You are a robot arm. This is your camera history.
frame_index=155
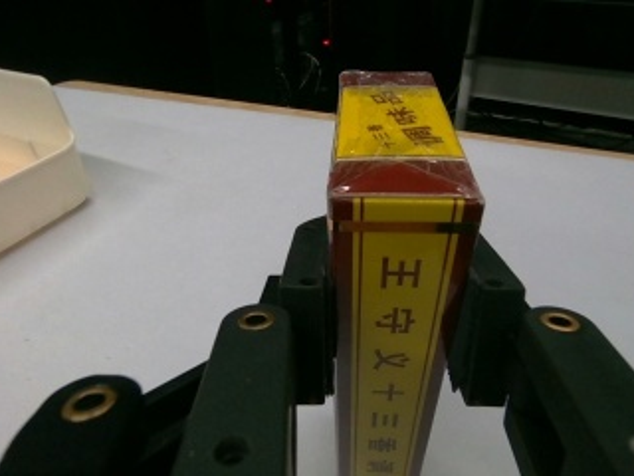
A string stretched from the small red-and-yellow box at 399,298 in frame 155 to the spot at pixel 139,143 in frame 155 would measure 42 cm.
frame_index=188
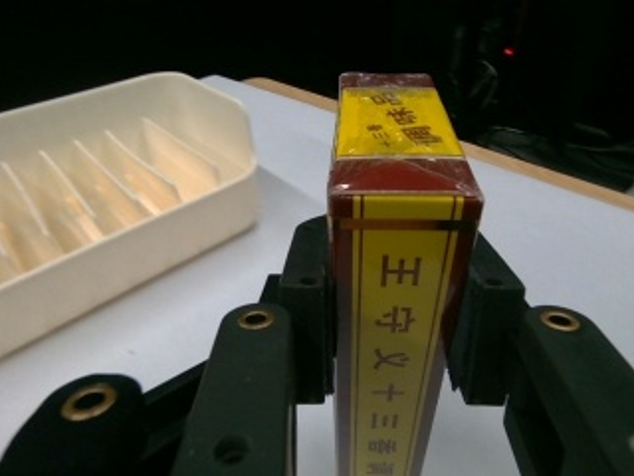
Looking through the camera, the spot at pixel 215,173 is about 30 cm away.
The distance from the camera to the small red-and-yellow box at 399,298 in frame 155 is 8 cm.
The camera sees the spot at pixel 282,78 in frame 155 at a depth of 181 cm.
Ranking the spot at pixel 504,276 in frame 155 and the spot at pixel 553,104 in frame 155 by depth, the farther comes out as the spot at pixel 553,104 in frame 155.
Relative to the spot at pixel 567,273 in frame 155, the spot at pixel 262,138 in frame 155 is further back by 18 cm.
